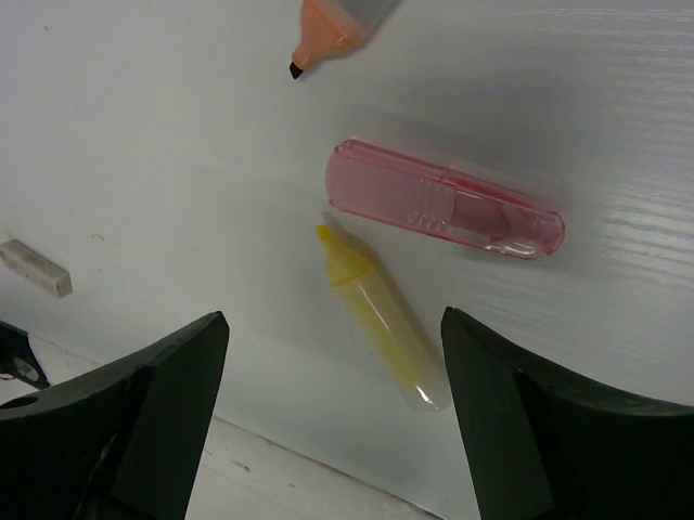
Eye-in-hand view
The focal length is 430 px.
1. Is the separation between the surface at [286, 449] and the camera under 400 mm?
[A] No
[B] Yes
[B] Yes
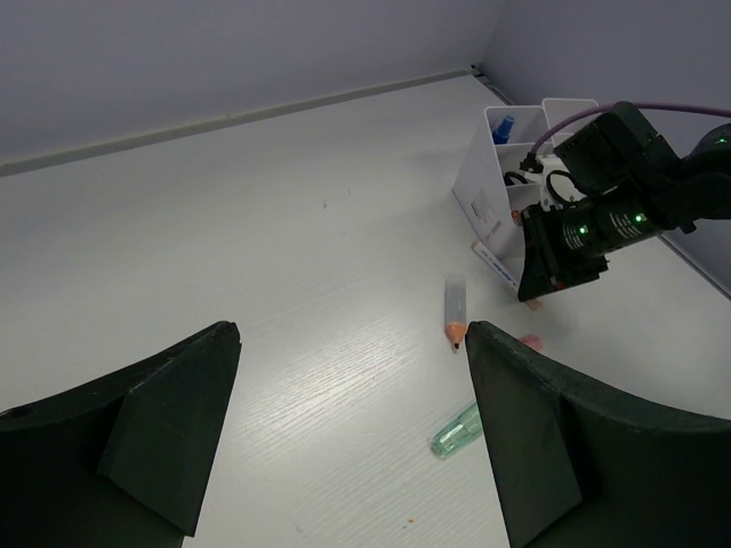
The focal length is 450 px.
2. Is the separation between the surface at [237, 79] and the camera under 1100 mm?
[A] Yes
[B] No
[A] Yes
